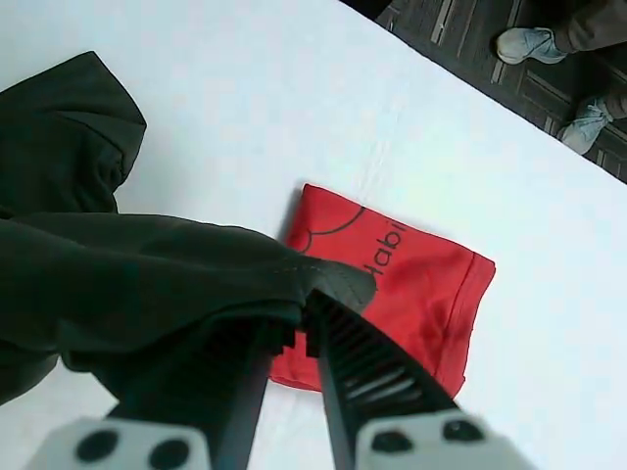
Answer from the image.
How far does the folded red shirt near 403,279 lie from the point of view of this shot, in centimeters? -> It's roughly 33.6 centimeters from the lens.
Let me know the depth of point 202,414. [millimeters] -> It's 84 millimeters away.
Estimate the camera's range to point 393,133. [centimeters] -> 37.6 centimeters, roughly.
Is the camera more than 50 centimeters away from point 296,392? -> Nope.
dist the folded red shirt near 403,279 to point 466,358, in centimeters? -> Somewhere around 7.4 centimeters.
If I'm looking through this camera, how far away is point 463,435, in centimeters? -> It's about 7.7 centimeters away.
